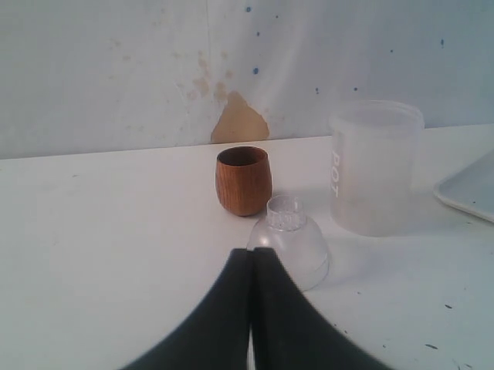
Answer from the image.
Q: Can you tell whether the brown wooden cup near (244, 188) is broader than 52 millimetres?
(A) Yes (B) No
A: A
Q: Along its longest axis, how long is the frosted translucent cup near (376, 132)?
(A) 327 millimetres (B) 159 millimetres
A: B
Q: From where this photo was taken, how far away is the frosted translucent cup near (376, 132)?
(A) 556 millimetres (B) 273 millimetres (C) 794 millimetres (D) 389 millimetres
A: D
